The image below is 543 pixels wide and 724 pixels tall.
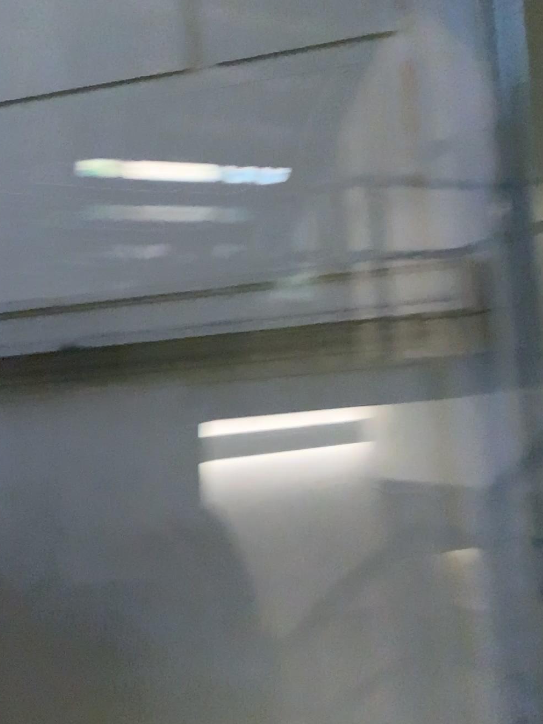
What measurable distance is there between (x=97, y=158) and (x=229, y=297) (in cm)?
39

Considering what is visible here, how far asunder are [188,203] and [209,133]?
0.13 meters

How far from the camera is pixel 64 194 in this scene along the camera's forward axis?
5.52 ft

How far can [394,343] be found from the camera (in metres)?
1.53

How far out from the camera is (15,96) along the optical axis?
1.71 m

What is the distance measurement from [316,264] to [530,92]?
459 mm

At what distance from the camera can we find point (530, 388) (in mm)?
1432

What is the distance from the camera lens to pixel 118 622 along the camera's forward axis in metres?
1.64

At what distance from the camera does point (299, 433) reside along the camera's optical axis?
5.11 feet

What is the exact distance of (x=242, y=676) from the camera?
1575 millimetres

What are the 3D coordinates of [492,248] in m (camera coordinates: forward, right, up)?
(1.45, 0.37, 0.19)

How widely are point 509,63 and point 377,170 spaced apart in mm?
282

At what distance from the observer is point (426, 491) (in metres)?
1.52

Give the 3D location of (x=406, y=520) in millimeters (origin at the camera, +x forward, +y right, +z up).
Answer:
(1525, 235, -274)

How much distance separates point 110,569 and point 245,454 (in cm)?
34

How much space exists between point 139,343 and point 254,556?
44 cm

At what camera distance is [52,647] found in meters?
1.68

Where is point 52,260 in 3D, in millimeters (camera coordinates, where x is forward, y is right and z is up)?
(1673, -415, 192)
